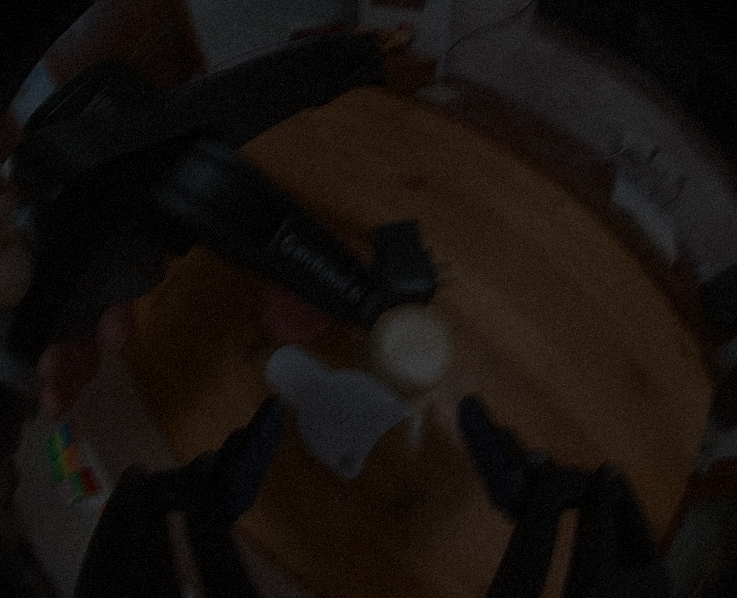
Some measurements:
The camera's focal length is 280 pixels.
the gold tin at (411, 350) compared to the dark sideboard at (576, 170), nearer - The gold tin
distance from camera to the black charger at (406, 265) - 16.8cm
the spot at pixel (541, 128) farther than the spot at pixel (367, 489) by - 57.8cm
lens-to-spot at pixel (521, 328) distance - 17.9cm
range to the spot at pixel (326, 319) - 17.1cm
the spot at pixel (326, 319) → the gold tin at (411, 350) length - 5.4cm
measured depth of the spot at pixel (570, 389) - 16.3cm
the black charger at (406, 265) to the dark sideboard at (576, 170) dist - 92.9cm
